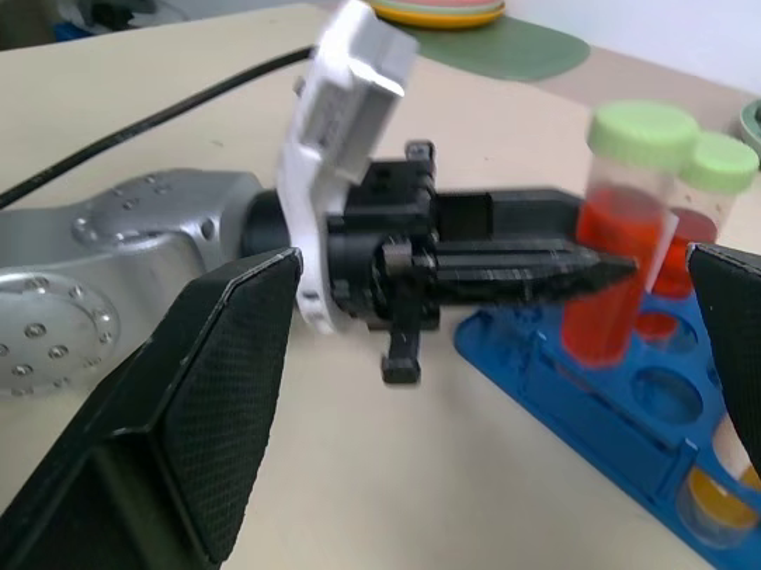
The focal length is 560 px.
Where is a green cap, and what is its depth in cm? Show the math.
Location: (632, 131)
Edge pixels: (593, 123), (692, 143)
Size in the image = √((692 − 593)² + (143 − 123)²) = 101 px
True size ≈ 3.0 cm
Distance = focal length × true size ÷ size in the image = 560 × 3.0 ÷ 101 = 16.6 cm
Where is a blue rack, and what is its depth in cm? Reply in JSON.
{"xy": [640, 419], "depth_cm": 20.3}
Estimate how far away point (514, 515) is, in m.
0.217
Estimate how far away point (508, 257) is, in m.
0.185
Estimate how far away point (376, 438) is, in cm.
24.0
